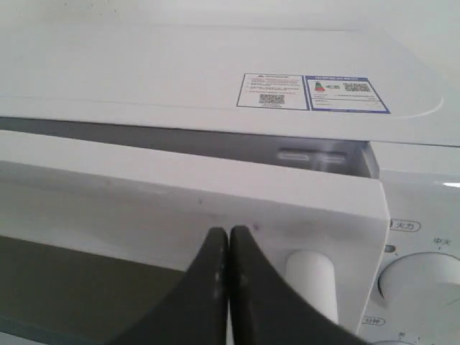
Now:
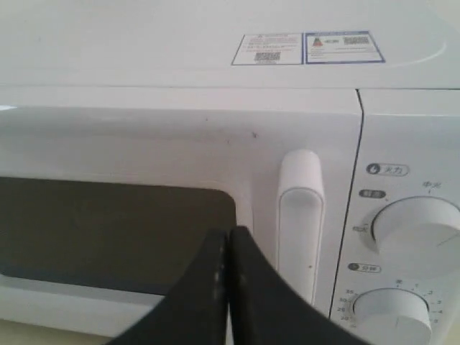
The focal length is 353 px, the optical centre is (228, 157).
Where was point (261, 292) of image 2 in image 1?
on the gripper
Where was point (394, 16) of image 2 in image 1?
[389, 64]
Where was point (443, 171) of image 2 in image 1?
[454, 229]
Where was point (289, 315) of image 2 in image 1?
on the gripper
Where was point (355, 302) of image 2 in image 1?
out of view
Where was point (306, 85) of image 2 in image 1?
[316, 133]
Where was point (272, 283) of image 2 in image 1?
on the gripper
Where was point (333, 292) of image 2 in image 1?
hidden
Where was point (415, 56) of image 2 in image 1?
[417, 108]
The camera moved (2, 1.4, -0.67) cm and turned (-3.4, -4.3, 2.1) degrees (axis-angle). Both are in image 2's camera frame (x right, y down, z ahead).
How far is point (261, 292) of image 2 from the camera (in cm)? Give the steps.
Same point in image 1: it moves with the camera, so can't triangulate
Depth by eye ≈ 7.8 cm
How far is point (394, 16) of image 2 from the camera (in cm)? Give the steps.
Same point in image 1: (389, 64)
Lens distortion: small
With the camera's turn undone = (389, 64) rotated by (3.4, 4.3, -2.1) degrees = (421, 30)
Shift in x = 421 - 394 = 27 px
Pixels from centre = 421 - 228 = 193 px
Depth = (focal length * move right - pixels from centre * move ahead) / shift = (353 * 2 - 193 * (-0.67)) / 27 = (706 - (-129.31)) / 27 = 835.31 / 27 = 30.9 cm
